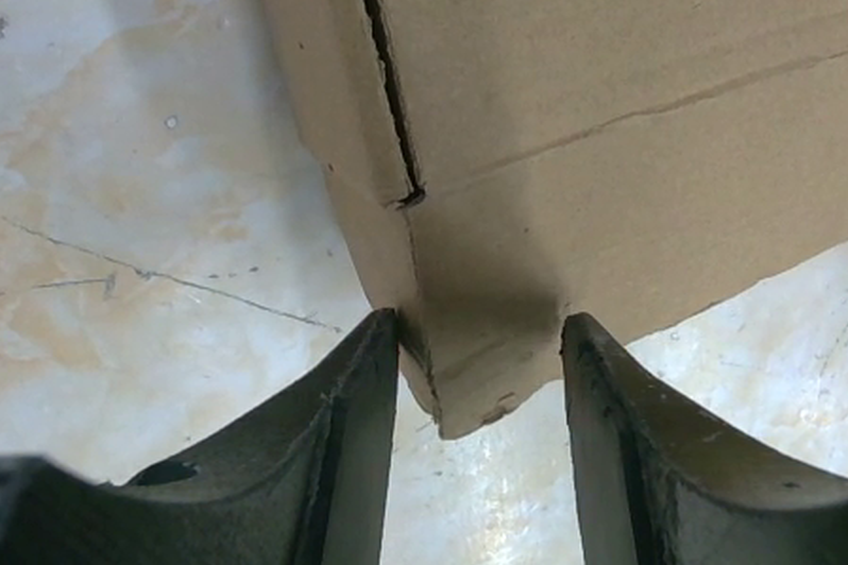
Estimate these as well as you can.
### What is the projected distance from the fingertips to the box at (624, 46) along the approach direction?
27 millimetres.

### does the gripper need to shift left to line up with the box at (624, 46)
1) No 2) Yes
1) No

